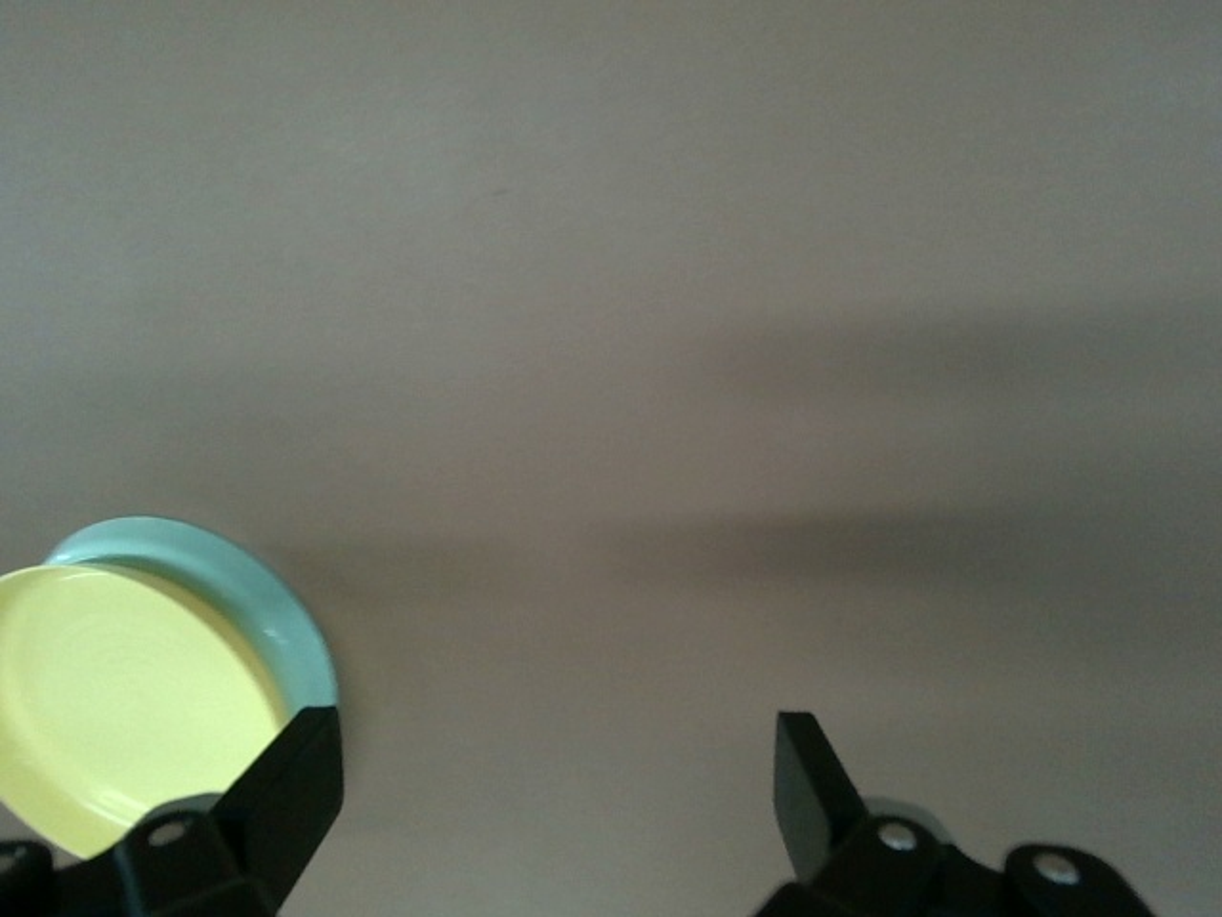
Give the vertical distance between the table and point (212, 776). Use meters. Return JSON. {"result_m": 0.026}
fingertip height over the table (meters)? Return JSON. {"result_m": 0.174}
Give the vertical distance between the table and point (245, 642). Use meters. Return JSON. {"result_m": 0.028}
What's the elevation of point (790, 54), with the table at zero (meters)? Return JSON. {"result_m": 0.000}
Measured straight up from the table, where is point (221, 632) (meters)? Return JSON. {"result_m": 0.035}
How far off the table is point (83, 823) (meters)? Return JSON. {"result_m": 0.033}
